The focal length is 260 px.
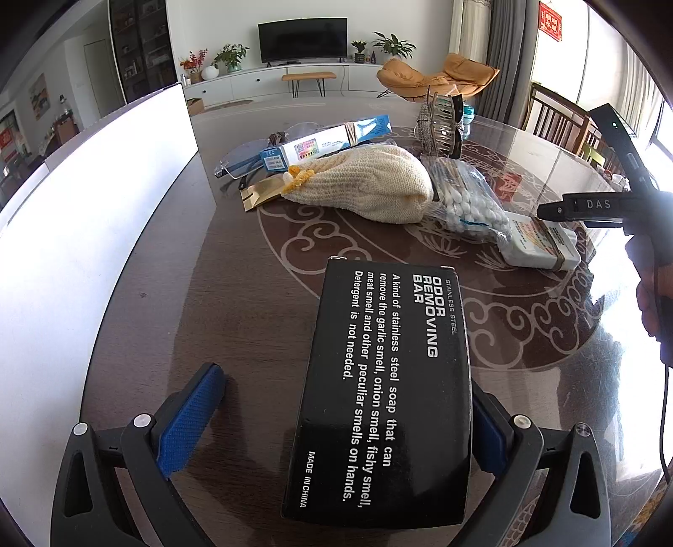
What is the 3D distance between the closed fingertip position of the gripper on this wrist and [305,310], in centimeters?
2.8

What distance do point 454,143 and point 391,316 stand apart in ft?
0.793

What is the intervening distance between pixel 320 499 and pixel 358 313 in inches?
2.55

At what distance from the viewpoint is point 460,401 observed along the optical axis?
0.074 m

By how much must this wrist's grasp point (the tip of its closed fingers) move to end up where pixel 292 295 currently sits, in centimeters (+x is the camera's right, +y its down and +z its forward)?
(-2.0, -3.3, 1.1)

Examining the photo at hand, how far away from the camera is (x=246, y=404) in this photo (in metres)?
0.107

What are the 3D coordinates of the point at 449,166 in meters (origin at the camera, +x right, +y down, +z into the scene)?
(0.108, -0.113, 0.197)

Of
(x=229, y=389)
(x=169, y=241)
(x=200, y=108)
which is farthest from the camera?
(x=200, y=108)

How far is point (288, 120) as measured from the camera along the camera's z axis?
12.39 inches

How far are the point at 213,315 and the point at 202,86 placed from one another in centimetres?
311.8

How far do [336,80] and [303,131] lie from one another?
261.4 centimetres

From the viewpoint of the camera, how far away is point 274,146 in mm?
182

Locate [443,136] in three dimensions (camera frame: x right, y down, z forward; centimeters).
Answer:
(12.4, -16.9, 22.4)

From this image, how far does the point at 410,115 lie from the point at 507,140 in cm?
19.0

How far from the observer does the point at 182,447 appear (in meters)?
0.065

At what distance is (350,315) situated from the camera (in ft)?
0.307

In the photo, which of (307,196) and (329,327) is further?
(307,196)

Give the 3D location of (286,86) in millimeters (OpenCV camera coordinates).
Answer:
(-442, -2082, 1991)

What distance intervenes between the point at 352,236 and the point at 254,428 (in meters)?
0.128

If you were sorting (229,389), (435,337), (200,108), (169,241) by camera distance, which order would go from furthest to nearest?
(200,108)
(169,241)
(229,389)
(435,337)

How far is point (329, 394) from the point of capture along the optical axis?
0.077m

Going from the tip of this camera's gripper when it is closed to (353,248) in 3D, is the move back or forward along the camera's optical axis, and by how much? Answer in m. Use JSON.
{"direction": "forward", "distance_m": 0.030}

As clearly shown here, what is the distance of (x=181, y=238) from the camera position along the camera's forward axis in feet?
0.563

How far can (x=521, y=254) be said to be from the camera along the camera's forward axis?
14.0 centimetres

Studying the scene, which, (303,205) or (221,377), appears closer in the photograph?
(221,377)

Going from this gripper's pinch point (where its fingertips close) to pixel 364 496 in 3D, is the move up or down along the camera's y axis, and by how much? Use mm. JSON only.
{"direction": "down", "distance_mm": 24}
